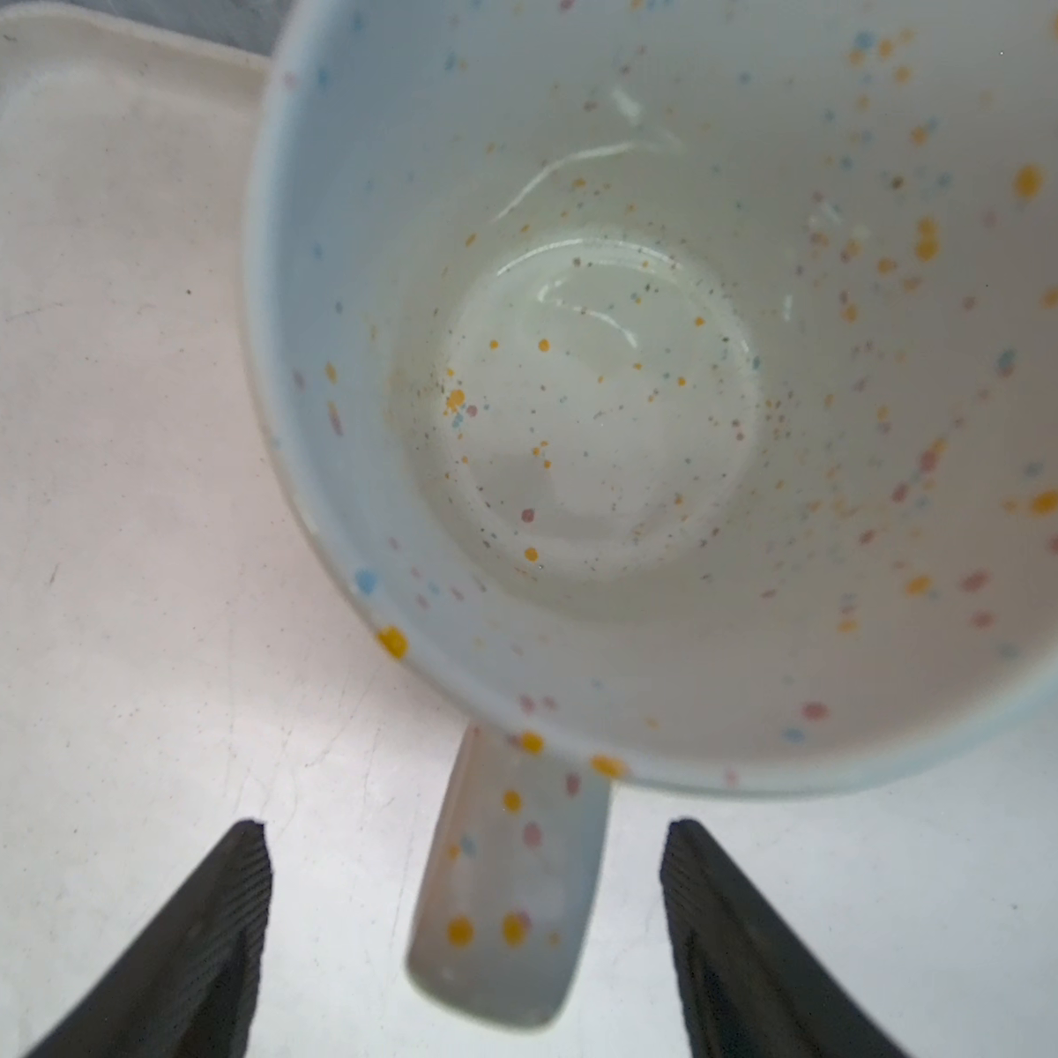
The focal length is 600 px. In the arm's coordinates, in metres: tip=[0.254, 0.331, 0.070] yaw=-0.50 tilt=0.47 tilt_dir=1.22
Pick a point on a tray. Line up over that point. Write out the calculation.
Tray: at (18, 548)
Where the gripper would land: (469, 851)
Error right in the image: about -0.121 m
Error up in the image: about 0.041 m
Image right, in the arm's axes = (cos(yaw), sin(yaw)) = (cos(-0.50), sin(-0.50)) = (0.878, -0.479)
Image up, in the arm's axes = (-sin(yaw), cos(yaw)) = (0.479, 0.878)
Move = error right * image right + error up * image up = -0.121 * (0.878, -0.479) + 0.041 * (0.479, 0.878) = (-0.087, 0.094) m
Goal = tip + move = (0.254, 0.331) + (-0.087, 0.094) = (0.167, 0.425) m
Distance to move = sqrt((-0.087)^2 + 0.094^2) = 0.128 m
Lined up before the move (within 0.02 m)? 0.128 >= 0.02, so no
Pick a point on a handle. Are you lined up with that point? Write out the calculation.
Handle: at (502, 897)
Where the gripper would land: (469, 851)
Error right in the image: about 0.006 m
Error up in the image: about 0.012 m (measured in the arm's xy plane; from this camera angle, the point appears below the landing spot)
Image right, in the arm's axes = (cos(yaw), sin(yaw)) = (cos(-0.50), sin(-0.50)) = (0.878, -0.479)
Image up, in the arm's axes = (-sin(yaw), cos(yaw)) = (0.479, 0.878)
Move = error right * image right + error up * image up = 0.006 * (0.878, -0.479) + 0.012 * (0.479, 0.878) = (0.011, 0.008) m
Goal = tip + move = (0.254, 0.331) + (0.011, 0.008) = (0.265, 0.339) m
Distance to move = sqrt(0.011^2 + 0.008^2) = 0.014 m
Lined up (within 0.02 m)? 0.014 < 0.02, so yes
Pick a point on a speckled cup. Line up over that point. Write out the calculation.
Speckled cup: at (749, 368)
Where the gripper would land: (469, 851)
Error right in the image: about 0.063 m
Error up in the image: about 0.081 m
Image right, in the arm's axes = (cos(yaw), sin(yaw)) = (cos(-0.50), sin(-0.50)) = (0.878, -0.479)
Image up, in the arm's axes = (-sin(yaw), cos(yaw)) = (0.479, 0.878)
Move = error right * image right + error up * image up = 0.063 * (0.878, -0.479) + 0.081 * (0.479, 0.878) = (0.094, 0.041) m
Goal = tip + move = (0.254, 0.331) + (0.094, 0.041) = (0.348, 0.372) m
Distance to move = sqrt(0.094^2 + 0.041^2) = 0.103 m
Lined up before the move (within 0.02 m)? 0.103 >= 0.02, so no
